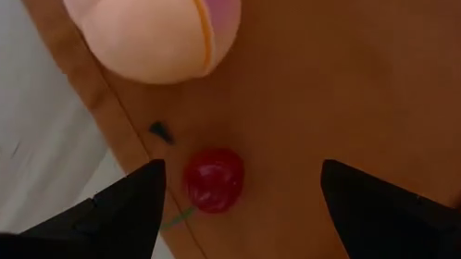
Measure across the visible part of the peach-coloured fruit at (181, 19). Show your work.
Physical size ≈ 5.0 cm
Edges: (72, 19), (240, 19)
Size in pixels = 240 - 72 = 168 px
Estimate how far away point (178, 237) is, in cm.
13.5
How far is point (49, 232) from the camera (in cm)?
5.8
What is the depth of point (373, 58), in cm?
11.9
